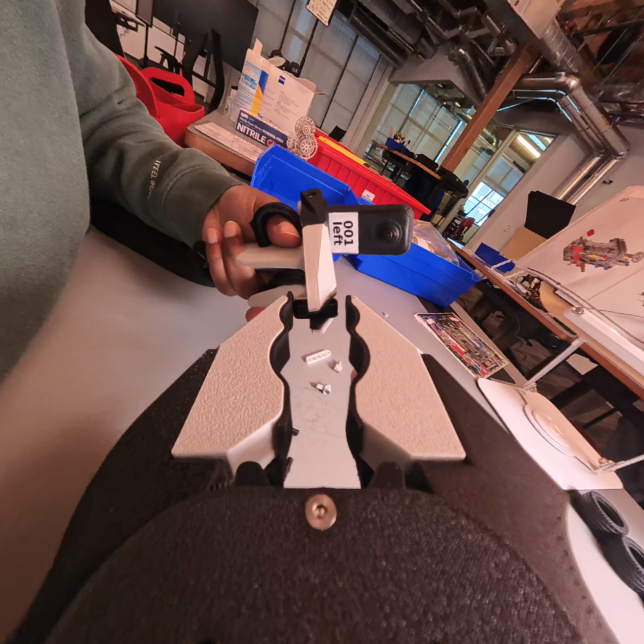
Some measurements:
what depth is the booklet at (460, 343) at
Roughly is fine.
around 0.54 metres
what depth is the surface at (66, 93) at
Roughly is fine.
around 0.19 metres
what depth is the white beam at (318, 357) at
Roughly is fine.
around 0.30 metres
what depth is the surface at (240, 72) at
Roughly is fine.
around 4.67 metres
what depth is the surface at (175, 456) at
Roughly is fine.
around 0.06 metres
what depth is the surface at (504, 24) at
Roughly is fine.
around 3.02 metres
